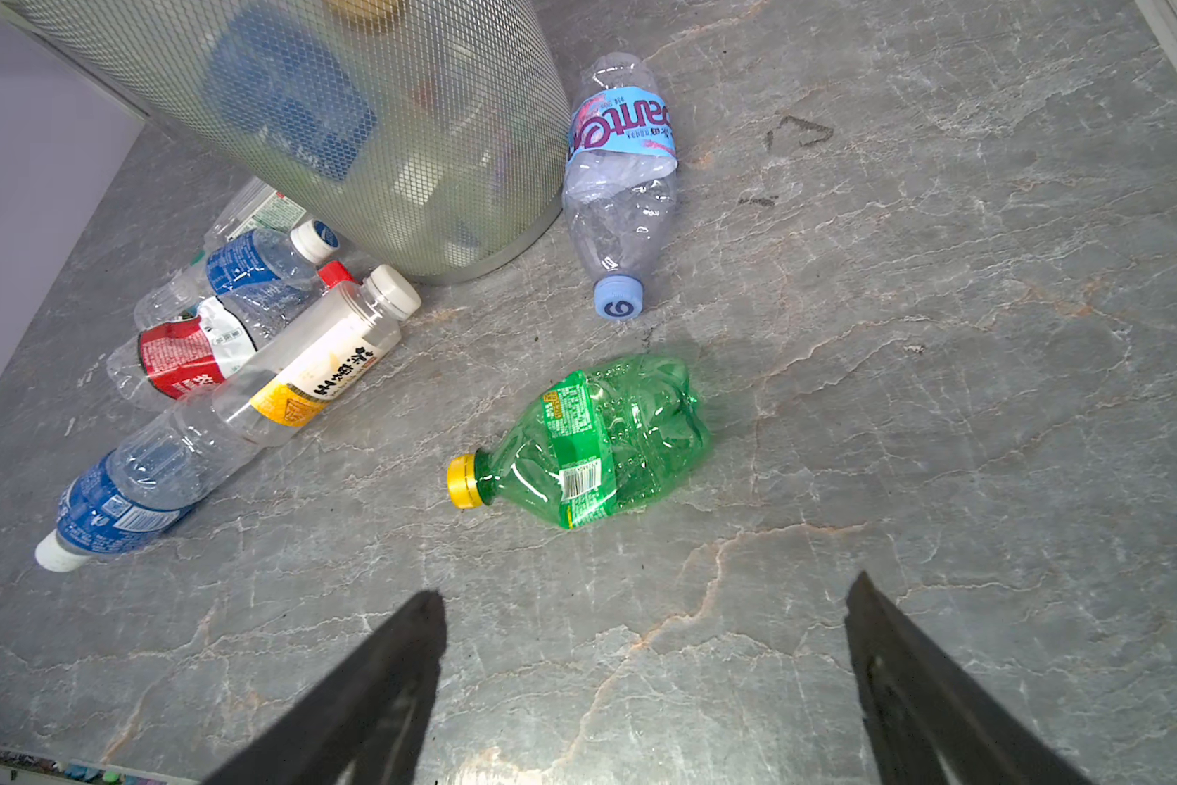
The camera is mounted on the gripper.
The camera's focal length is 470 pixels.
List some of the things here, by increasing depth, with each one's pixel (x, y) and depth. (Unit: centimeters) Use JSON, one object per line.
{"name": "green plastic bottle", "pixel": [616, 436], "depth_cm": 27.2}
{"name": "clear plastic bottle", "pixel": [620, 200], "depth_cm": 33.1}
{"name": "clear plastic bottle", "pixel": [158, 474], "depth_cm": 33.3}
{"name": "clear plastic bottle", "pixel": [162, 365], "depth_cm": 34.6}
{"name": "clear plastic bottle", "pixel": [259, 255], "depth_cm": 38.9}

